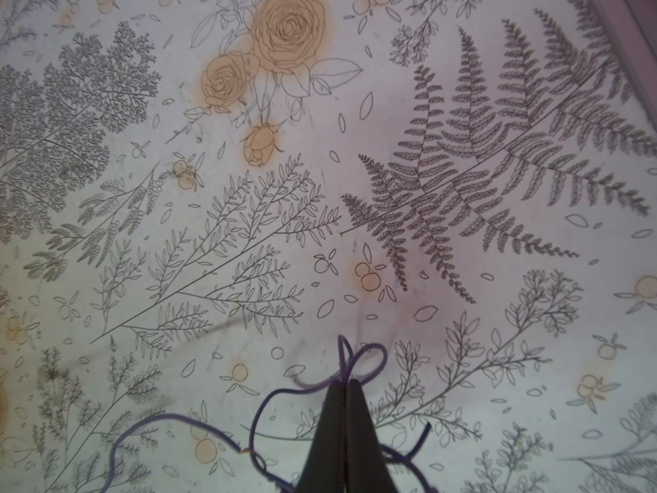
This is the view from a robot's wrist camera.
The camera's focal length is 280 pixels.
Relative to the camera, the surface at x=241, y=473 sits at a depth of 141 mm.
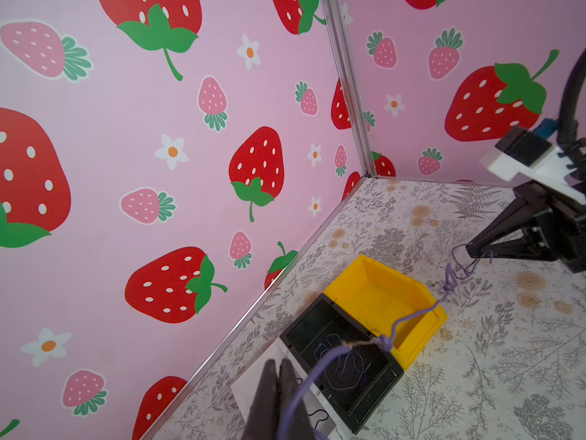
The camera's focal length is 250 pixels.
Relative to the camera, the surface at x=477, y=106 sits at a depth of 606 mm.
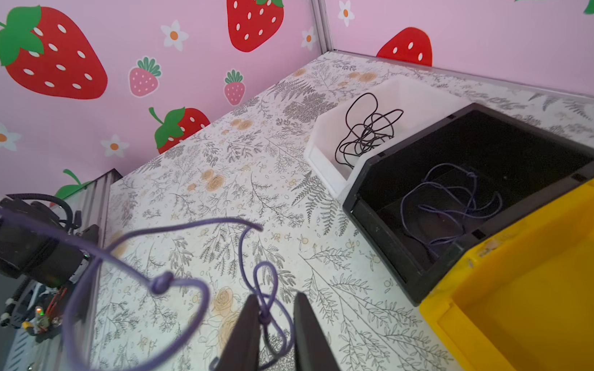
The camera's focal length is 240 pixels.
Relative to the camera, the surface at x=235, y=93 sits at a depth of 710 mm.
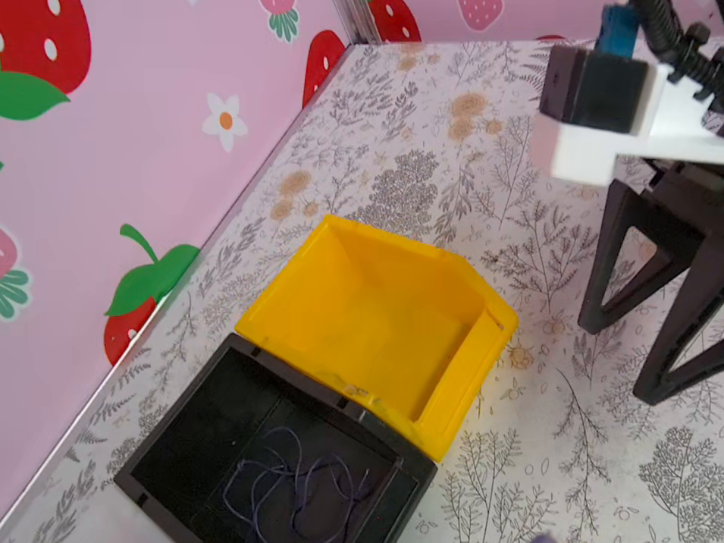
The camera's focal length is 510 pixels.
Relative to the camera, the surface at x=412, y=449 sits at a depth of 325 mm.
